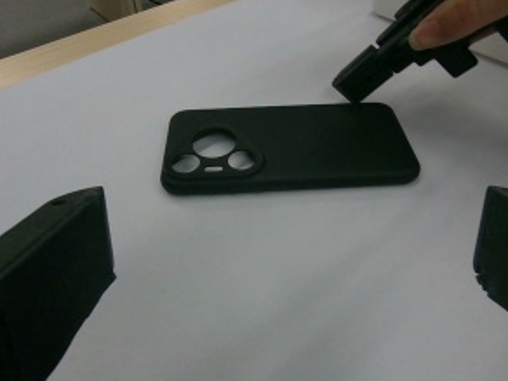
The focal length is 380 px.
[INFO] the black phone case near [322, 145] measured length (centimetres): 16.5
